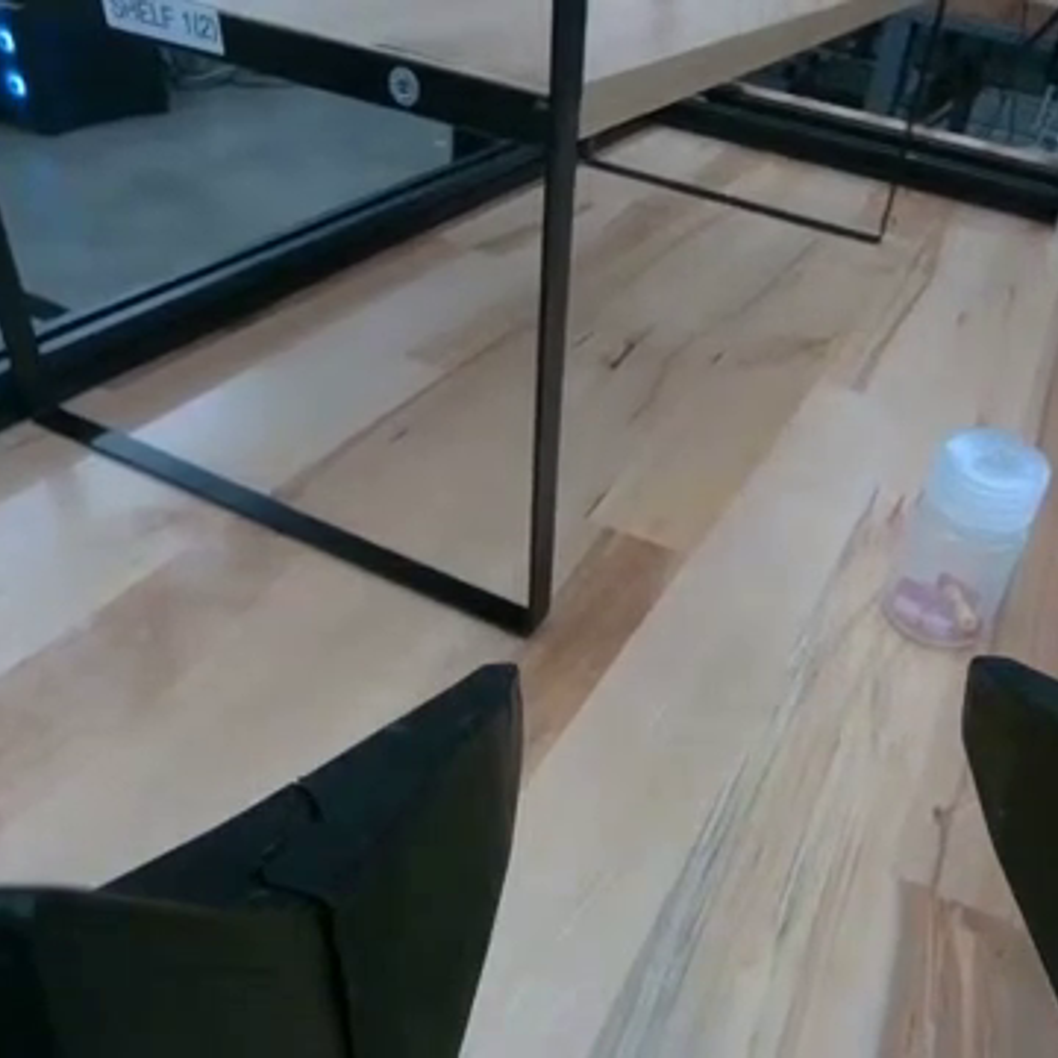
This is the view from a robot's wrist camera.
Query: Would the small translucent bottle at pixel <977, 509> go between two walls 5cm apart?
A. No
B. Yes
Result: B. Yes
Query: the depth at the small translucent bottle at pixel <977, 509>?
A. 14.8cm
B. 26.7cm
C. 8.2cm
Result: B. 26.7cm
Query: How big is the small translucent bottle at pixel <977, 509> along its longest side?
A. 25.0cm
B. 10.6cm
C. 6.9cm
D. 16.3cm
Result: C. 6.9cm
